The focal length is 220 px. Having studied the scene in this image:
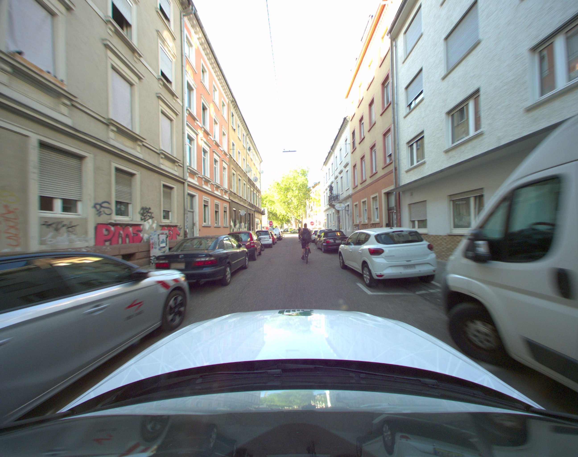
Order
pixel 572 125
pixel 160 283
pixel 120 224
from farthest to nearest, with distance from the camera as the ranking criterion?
pixel 120 224
pixel 160 283
pixel 572 125

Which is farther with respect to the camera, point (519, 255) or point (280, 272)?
point (280, 272)

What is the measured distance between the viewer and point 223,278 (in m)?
5.95

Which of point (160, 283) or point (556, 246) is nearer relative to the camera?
point (556, 246)

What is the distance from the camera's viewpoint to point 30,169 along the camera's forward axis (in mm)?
5077

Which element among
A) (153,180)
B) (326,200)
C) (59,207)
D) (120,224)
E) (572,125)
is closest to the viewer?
(572,125)

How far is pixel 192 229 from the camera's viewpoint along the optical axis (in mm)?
13594

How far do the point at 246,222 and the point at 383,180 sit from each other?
19.2m

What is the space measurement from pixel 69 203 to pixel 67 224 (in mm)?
1014

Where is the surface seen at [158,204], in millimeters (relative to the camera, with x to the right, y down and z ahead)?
(-6139, -1017, 9837)

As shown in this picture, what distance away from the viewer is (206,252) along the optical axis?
538 cm

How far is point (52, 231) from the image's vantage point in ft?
18.2

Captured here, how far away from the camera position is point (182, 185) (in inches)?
474

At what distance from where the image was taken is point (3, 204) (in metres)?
4.59

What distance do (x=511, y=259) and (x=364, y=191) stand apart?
52.4 ft

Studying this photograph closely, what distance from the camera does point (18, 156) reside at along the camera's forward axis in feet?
16.0

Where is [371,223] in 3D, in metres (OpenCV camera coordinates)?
(5.73, -0.29, 15.76)

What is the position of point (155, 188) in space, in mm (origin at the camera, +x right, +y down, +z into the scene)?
(-6172, -1721, 9745)

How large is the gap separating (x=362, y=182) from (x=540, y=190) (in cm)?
1631

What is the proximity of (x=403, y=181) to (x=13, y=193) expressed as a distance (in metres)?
13.5

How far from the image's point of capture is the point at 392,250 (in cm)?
531

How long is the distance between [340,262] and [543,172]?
711 cm

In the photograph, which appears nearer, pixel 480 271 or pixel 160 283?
pixel 480 271
